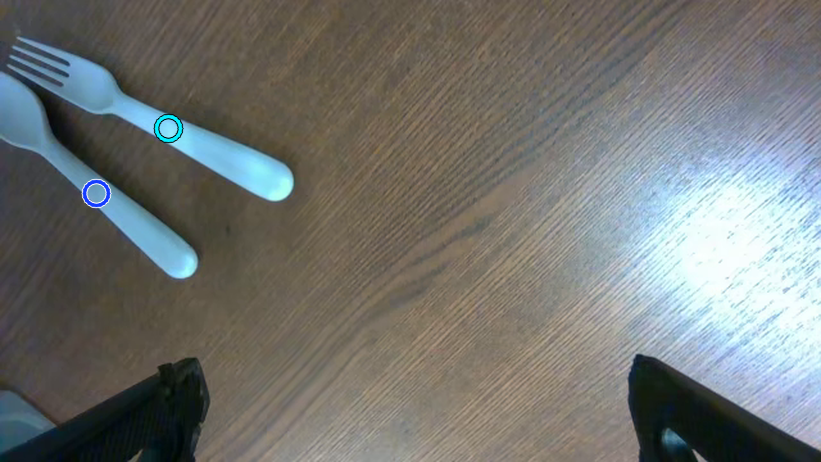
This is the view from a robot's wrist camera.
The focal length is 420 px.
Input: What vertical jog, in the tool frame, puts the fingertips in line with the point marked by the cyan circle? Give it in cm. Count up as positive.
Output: 2.8
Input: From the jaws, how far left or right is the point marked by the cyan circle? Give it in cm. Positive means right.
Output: -13.0
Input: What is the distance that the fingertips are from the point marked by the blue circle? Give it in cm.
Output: 23.0
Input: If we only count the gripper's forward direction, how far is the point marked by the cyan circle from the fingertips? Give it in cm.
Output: 15.3
